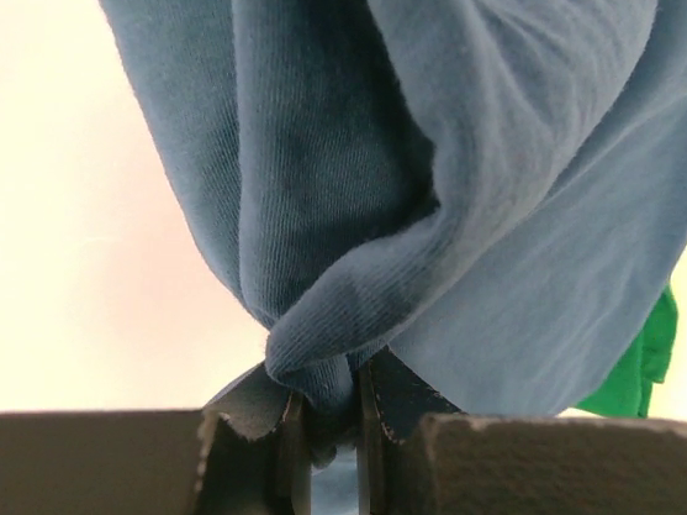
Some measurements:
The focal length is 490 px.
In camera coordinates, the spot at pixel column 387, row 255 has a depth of 0.091 metres.
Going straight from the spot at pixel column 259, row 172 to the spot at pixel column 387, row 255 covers 0.030 metres.
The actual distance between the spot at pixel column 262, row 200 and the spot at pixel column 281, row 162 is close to 0.008 metres.
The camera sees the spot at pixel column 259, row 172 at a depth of 0.095 metres.
